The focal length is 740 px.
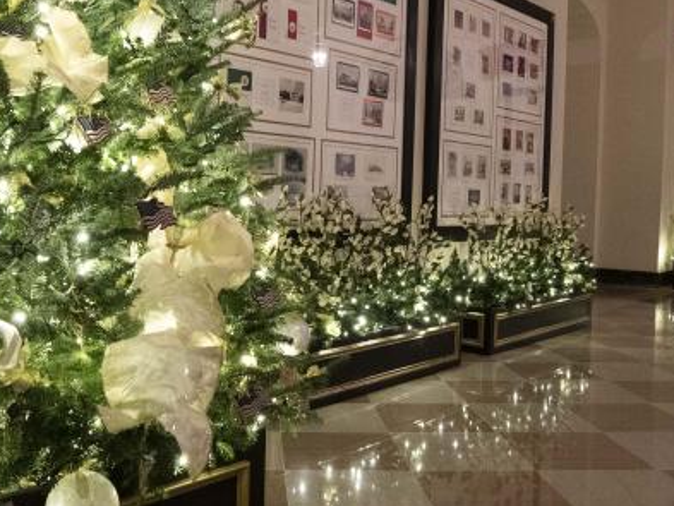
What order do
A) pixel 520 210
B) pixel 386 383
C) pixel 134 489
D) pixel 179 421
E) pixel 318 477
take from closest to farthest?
1. pixel 179 421
2. pixel 134 489
3. pixel 318 477
4. pixel 386 383
5. pixel 520 210

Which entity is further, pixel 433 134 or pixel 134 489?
pixel 433 134

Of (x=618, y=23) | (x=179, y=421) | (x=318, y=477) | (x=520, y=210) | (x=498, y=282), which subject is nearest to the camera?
(x=179, y=421)

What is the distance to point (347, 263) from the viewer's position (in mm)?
3671

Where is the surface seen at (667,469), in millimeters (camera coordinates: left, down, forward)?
(-1165, 769, 2781)

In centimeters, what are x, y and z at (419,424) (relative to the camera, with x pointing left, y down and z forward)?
(-33, 72, 317)

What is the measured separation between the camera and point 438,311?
4235 millimetres

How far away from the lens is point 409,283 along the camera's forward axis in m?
4.05

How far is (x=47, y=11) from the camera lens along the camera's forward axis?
127 centimetres

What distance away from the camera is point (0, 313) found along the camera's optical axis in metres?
1.19

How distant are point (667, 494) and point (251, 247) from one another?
187cm

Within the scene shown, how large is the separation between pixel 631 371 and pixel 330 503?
2.67 metres

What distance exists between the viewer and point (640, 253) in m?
9.06

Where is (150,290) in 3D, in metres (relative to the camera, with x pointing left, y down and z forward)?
(0.33, 0.06, 1.26)

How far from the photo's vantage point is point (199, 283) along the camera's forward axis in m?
1.30

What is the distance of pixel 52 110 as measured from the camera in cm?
129

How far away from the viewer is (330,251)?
11.9 feet

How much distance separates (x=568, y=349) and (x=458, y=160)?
4.71 ft

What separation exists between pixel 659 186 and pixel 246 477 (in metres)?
8.21

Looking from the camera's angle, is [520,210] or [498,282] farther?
[520,210]

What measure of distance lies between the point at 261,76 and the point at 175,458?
8.44ft

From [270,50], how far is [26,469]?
2882 mm

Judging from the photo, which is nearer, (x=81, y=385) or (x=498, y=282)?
(x=81, y=385)
